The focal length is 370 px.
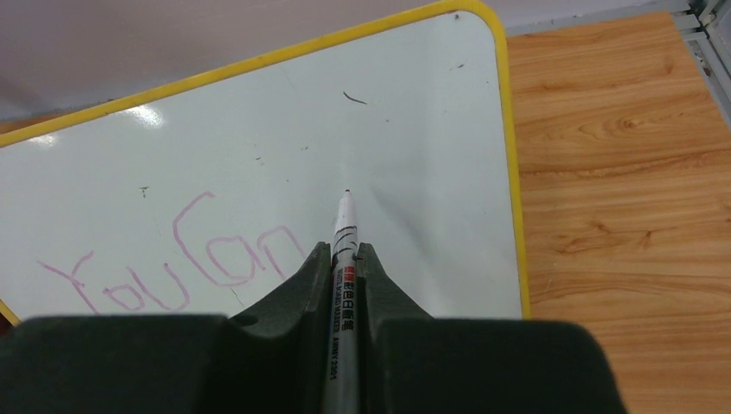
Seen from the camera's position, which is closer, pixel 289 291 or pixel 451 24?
pixel 289 291

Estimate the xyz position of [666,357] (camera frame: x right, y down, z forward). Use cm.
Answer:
(24.8, 12.4, 29.9)

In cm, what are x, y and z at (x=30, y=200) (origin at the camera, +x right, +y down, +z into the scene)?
(-19.7, -0.3, 21.7)

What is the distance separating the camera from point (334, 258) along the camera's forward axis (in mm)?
130

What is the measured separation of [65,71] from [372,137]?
58.0cm

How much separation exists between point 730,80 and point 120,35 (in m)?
0.728

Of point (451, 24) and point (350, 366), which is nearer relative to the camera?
point (350, 366)

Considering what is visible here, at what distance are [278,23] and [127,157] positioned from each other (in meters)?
0.344

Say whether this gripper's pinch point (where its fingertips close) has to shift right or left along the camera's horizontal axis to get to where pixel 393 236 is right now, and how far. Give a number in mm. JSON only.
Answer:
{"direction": "right", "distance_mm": 25}

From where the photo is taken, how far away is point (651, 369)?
0.975 ft

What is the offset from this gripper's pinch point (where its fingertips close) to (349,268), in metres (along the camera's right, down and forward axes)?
(0.002, 0.001, -0.029)

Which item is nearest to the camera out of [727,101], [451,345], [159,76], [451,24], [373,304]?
[451,345]

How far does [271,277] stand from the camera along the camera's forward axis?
242mm

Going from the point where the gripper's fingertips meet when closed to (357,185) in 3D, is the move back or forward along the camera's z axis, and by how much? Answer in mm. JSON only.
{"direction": "forward", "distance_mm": 65}

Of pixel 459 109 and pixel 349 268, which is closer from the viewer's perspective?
pixel 349 268

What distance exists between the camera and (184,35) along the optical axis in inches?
19.33

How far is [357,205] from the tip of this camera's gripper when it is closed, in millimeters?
73

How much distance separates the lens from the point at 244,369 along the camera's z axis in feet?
0.143

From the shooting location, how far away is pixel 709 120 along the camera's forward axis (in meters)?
0.370

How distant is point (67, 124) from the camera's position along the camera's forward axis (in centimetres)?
19.8

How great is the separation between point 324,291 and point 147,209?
168mm

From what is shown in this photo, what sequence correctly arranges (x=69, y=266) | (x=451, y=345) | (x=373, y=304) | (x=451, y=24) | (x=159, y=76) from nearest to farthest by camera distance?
(x=451, y=345), (x=373, y=304), (x=451, y=24), (x=69, y=266), (x=159, y=76)

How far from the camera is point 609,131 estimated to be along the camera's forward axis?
1.272 ft

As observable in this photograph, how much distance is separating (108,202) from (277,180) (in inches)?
4.06

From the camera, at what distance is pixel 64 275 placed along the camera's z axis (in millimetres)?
241

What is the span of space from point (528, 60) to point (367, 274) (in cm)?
44.0

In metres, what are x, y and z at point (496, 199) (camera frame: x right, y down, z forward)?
(0.080, -0.003, 0.218)
